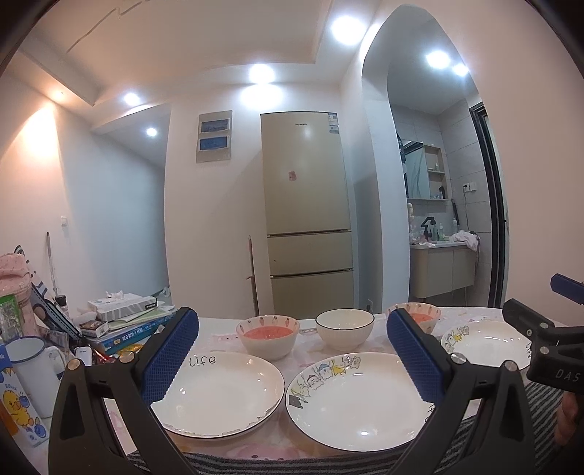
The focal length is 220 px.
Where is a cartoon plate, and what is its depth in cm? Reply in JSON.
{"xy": [356, 401], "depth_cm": 23.6}
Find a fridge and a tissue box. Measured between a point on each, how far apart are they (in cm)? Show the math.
Fridge: at (305, 178), depth ≈ 133.2 cm
Tissue box: at (110, 309), depth ≈ 40.5 cm
Offset in the image plane ≈ 77.5 cm
Depth offset = 133.2 − 40.5 = 92.7 cm
Distance = √(offset in the image plane² + depth offset²) = √(77.5² + 92.7²) = 120.8 cm
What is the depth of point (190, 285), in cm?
177.5
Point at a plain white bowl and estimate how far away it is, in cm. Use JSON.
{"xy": [339, 332], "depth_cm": 35.5}
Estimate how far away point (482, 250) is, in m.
1.572
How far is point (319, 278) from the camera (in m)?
1.355
